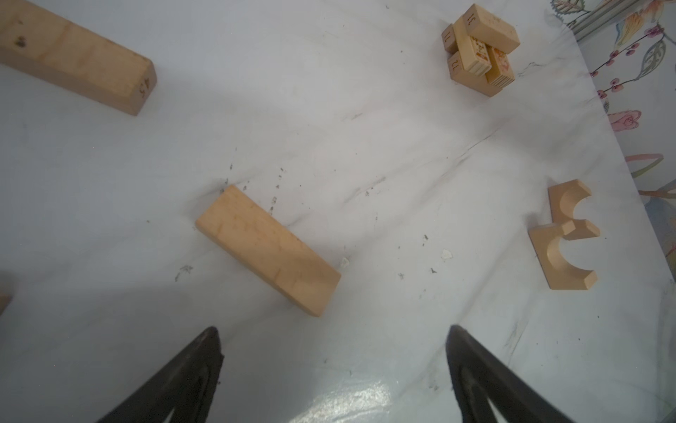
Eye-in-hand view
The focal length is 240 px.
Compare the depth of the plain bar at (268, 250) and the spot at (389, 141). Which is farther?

the spot at (389, 141)

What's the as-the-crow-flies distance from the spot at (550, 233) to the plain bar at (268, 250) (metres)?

0.281 m

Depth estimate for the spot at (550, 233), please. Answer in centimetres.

24.2 cm

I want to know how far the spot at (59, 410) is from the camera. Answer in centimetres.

8.7 cm

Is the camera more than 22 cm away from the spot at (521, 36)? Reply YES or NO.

YES

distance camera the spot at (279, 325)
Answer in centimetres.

12.7 cm

